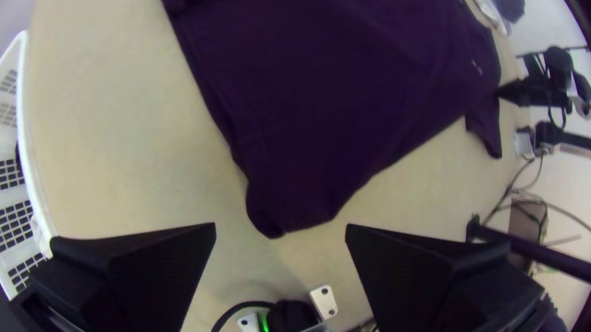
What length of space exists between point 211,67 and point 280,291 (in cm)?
23.7

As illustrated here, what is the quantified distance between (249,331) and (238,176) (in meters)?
0.181

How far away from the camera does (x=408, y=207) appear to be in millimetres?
251

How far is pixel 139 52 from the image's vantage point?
0.161 meters

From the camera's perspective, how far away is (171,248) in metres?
0.063

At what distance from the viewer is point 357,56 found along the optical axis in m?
0.214

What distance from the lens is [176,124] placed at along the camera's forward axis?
17.8cm

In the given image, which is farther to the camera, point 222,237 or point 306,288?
point 306,288

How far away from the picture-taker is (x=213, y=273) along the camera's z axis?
0.194 m

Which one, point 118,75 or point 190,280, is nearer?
point 190,280

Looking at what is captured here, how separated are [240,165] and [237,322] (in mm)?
176

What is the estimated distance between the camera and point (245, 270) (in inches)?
7.99

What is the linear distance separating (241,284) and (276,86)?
0.200 metres

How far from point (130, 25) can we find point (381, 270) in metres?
0.298

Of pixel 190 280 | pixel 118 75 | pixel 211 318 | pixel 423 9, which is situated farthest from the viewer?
pixel 423 9

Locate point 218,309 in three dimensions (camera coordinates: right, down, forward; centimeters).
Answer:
(-8.2, 15.9, 19.7)

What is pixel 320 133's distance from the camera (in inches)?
8.13

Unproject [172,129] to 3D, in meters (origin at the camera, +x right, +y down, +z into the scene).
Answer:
(-0.111, -0.034, 0.178)

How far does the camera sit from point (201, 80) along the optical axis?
0.578 feet

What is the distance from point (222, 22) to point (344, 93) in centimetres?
14.0

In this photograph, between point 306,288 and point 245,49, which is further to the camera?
point 306,288

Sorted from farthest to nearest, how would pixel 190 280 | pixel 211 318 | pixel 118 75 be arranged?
pixel 211 318 > pixel 118 75 > pixel 190 280

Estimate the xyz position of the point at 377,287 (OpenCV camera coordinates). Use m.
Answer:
(0.035, 0.049, 0.077)
